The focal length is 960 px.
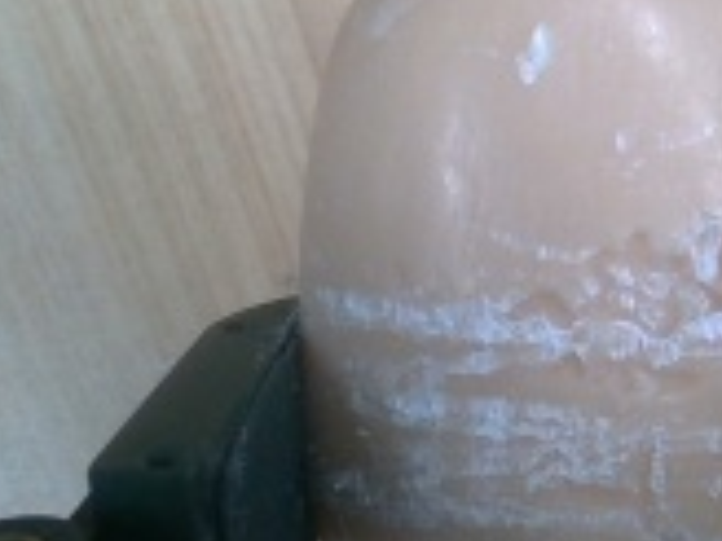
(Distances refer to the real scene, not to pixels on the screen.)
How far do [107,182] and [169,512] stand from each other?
0.275ft

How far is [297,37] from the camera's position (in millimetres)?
141

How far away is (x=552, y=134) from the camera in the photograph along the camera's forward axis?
71 mm

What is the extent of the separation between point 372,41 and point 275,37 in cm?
6.4

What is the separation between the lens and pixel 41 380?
0.477 ft

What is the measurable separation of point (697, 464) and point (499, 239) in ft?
0.08

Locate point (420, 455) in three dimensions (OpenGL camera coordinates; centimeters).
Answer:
(0.5, -1.5, -7.7)

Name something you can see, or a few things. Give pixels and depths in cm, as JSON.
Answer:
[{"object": "soap bar", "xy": [605, 292], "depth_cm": 7.0}]

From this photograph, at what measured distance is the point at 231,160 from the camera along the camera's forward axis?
0.468 feet

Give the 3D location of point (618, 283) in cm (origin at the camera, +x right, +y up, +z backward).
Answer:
(1.9, -0.1, -7.0)

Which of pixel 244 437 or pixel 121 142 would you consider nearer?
pixel 244 437

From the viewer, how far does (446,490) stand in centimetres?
7.6

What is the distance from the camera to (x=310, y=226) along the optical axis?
0.275 feet

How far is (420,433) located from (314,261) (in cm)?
1.7

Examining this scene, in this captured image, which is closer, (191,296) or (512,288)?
(512,288)

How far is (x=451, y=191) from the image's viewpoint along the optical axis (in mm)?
73

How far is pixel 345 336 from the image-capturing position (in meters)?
0.08
